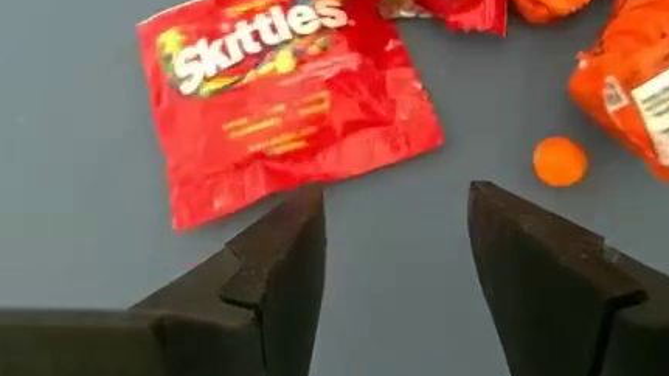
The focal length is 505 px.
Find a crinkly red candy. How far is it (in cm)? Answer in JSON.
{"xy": [289, 86], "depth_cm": 15.2}
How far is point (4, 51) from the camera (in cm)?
18.4
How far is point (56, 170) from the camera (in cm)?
16.7
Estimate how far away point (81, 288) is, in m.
0.15
